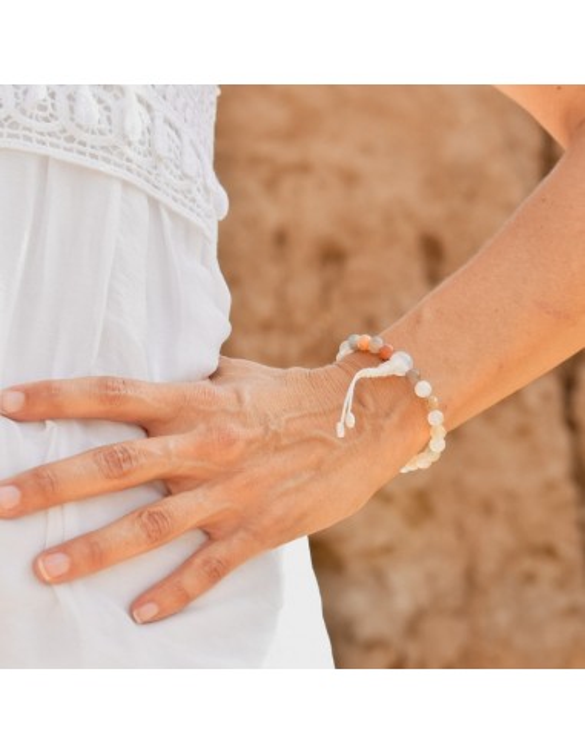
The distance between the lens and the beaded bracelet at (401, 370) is 0.69 m.
